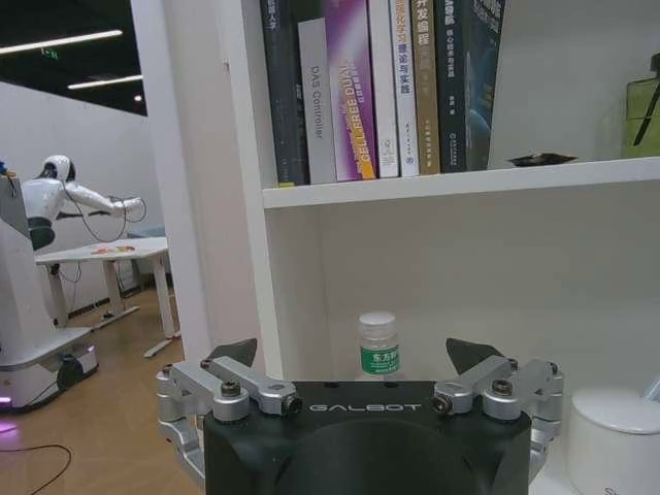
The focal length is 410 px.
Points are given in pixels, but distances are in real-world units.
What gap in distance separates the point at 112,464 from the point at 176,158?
1606 mm

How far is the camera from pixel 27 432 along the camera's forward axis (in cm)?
196.8

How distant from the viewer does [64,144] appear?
3.82 metres

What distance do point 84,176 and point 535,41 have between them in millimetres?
4401

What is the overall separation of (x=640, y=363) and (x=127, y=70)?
19.304 ft

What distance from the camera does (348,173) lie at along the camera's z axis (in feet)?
1.35

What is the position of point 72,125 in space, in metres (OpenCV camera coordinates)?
(-2.517, -1.232, 3.926)

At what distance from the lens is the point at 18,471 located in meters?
1.68

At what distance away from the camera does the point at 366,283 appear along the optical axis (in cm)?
61.6

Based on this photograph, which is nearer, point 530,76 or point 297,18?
point 297,18

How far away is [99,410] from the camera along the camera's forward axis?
210.0cm

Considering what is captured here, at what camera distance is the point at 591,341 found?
0.57m

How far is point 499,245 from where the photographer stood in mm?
568

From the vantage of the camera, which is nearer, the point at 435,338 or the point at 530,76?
the point at 530,76

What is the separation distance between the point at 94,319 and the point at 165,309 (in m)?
1.16

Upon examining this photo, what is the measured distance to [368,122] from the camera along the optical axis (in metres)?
0.40

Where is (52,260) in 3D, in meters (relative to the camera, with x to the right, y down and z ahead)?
(-2.065, 0.066, 2.982)

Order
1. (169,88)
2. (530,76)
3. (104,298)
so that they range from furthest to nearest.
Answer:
(104,298), (169,88), (530,76)

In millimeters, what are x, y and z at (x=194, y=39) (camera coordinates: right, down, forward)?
(-202, -314, 597)

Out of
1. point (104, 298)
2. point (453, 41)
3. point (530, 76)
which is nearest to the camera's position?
point (453, 41)

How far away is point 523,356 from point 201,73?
0.63 m

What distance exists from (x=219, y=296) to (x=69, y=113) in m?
4.25

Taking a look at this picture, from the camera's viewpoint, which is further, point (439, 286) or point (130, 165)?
point (130, 165)
